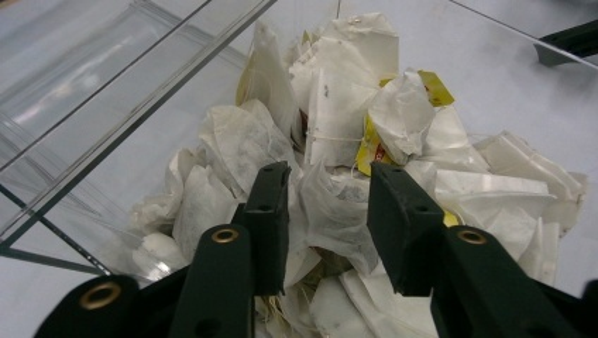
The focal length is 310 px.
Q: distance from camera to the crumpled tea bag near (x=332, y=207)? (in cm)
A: Approx. 9.2 cm.
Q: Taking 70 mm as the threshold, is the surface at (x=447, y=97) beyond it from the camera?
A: Yes.
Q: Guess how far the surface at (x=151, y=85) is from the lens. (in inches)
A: Approx. 8.7 in.
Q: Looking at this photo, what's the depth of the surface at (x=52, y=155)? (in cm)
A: Approx. 19.5 cm.
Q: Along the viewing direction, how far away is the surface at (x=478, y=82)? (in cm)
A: Approx. 22.7 cm.
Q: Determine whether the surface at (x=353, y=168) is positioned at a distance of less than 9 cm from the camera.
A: No.
